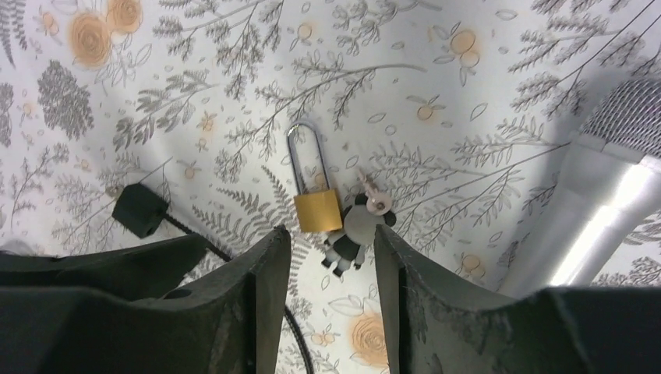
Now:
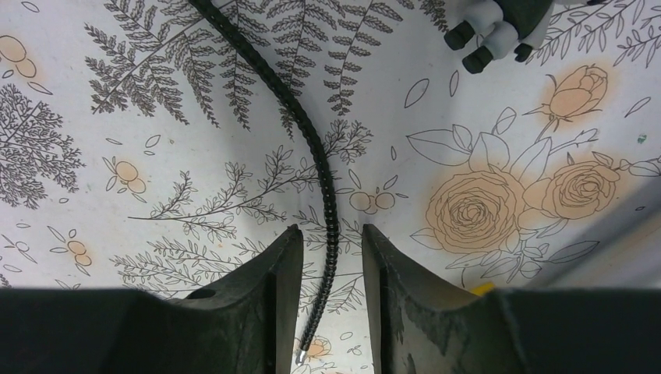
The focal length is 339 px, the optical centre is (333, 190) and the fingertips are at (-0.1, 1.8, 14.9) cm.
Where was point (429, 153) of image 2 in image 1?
[342, 311]
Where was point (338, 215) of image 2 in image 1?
[307, 347]
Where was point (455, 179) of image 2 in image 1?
[361, 323]
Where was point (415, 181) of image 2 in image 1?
[341, 325]
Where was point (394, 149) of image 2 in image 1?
[324, 310]
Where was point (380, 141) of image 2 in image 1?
[316, 306]
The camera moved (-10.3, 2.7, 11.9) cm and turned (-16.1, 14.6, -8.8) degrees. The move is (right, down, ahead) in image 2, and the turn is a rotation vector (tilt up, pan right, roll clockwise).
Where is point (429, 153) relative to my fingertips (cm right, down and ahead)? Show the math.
In image 1: (342, 311)
Lens distortion: small
Without the rotation = (342, 311) rotated by (16.1, -14.6, 8.8) degrees = (245, 206)
Disparity in x = 245 - 429 = -184 px
Pixels from centre = 245 - 333 = -88 px
Depth = (focal length · move right - pixels from centre · move ahead) / disparity = (339 · (-10.3) - (-88) · 11.9) / (-184) = (-3491.7 - (-1047.2)) / (-184) = -2444.5 / (-184) = 13.3 cm
Right of the camera = (x - centre x) · depth / focal length = (429 - 333) · 13.3 / 339 = 3.8 cm
Down from the camera = (y - centre y) · depth / focal length = (153 - 190) · 13.3 / 339 = -1.5 cm
From the fingertips = (right, down, depth) - fingertips = (3.8, -1.5, 13.3) - (-0.1, 1.8, 14.9) = (3.9, -3.3, -1.6) cm
Between the fingers? no
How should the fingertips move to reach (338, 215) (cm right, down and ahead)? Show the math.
In image 1: (307, 347)
Lens distortion: small
Without the rotation = (307, 347) rotated by (16.1, -14.6, 8.8) degrees = (206, 236)
Disparity in x = 206 - 338 = -132 px
Pixels from centre = 206 - 333 = -127 px
Depth = (focal length · move right - pixels from centre · move ahead) / disparity = (339 · (-10.3) - (-127) · 11.9) / (-132) = (-3491.7 - (-1511.3)) / (-132) = -1980.4 / (-132) = 15.0 cm
Right of the camera = (x - centre x) · depth / focal length = (338 - 333) · 15.0 / 339 = 0.2 cm
Down from the camera = (y - centre y) · depth / focal length = (215 - 190) · 15.0 / 339 = 1.1 cm
From the fingertips = (right, down, depth) - fingertips = (0.2, 1.1, 15.0) - (-0.1, 1.8, 14.9) = (0.3, -0.7, 0.1) cm
Between the fingers? maybe
